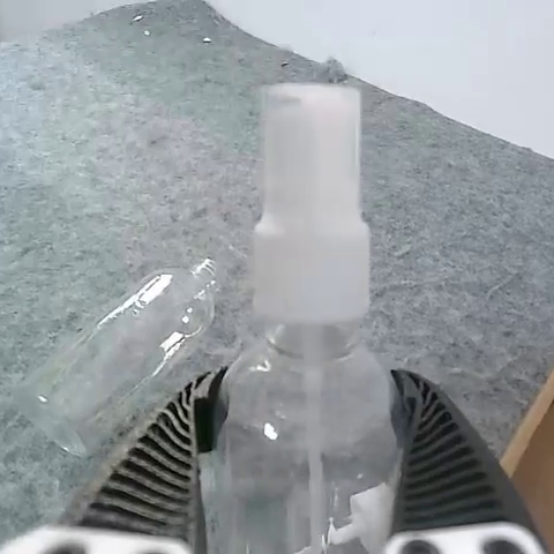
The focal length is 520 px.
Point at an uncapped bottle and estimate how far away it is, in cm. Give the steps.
Location: (127, 352)
Endpoints: (44, 431), (214, 261)
Size in pixels = √((214 − 44)² + (431 − 261)²) = 240 px
Physical size ≈ 12.6 cm
Distance = focal length × physical size ÷ size in pixels = 520 × 12.6 ÷ 240 = 27.3 cm
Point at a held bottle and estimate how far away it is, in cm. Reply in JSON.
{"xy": [266, 433], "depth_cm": 10.9}
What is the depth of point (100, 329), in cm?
27.7
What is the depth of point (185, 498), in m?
0.08
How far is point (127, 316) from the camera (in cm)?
28.4
